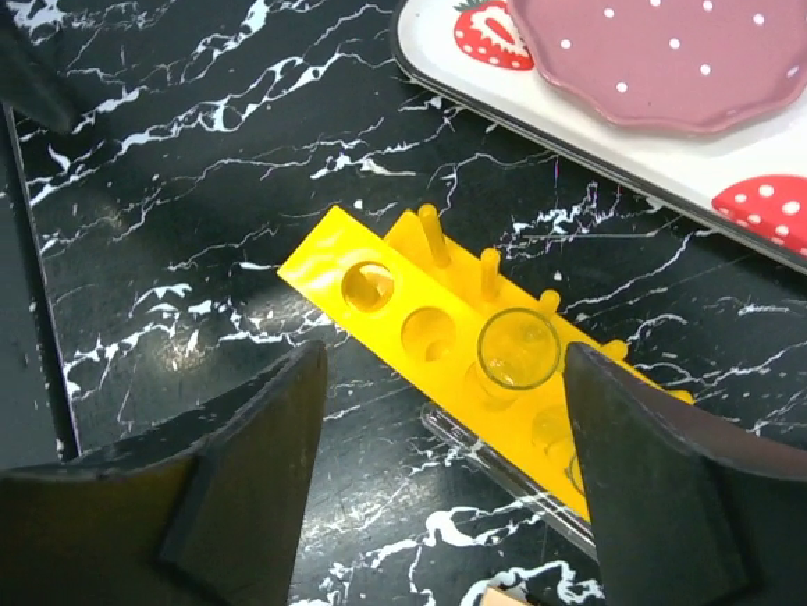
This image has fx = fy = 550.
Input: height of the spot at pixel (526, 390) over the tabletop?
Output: Approximately 9.6 cm
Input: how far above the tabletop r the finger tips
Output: Approximately 15.7 cm
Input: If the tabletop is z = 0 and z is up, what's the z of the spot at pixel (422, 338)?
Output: Approximately 8.8 cm
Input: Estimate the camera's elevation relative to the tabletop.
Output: Approximately 30.6 cm
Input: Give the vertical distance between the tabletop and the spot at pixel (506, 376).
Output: Approximately 9.4 cm
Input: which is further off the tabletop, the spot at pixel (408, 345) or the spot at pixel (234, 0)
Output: The spot at pixel (408, 345)
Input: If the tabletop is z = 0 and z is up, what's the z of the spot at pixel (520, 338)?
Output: Approximately 9.3 cm
